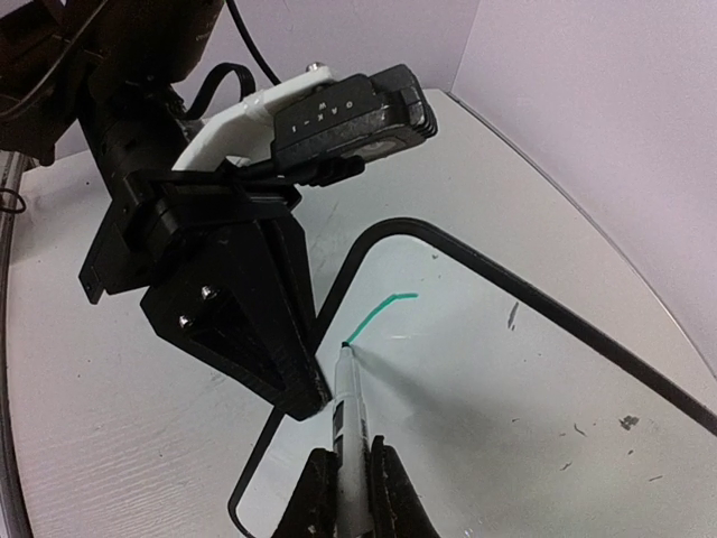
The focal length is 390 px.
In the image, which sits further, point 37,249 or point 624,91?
point 624,91

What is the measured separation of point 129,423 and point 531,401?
0.875 feet

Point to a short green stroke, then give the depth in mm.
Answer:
[375,312], 123 mm

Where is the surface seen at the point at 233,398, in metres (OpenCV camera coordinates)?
(-0.087, 0.096, 0.269)

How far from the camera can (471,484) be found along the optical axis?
4.96 inches

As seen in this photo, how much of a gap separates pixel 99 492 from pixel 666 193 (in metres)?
0.689

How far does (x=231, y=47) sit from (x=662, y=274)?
68.1 centimetres

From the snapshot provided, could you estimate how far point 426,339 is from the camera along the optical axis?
0.390 feet

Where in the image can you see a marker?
[345, 408]

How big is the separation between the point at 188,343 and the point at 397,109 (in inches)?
4.49

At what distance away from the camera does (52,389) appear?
0.779 ft

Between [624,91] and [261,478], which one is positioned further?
[624,91]

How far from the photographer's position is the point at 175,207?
10.6 cm

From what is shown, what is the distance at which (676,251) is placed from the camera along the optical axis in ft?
1.320

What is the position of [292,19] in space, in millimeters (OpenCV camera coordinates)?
(-79, -348, 455)

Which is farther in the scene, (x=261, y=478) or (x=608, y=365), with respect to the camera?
(x=261, y=478)

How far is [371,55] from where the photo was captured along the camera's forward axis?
1.842 ft

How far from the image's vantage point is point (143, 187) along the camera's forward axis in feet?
0.340

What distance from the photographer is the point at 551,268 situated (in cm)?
41.1
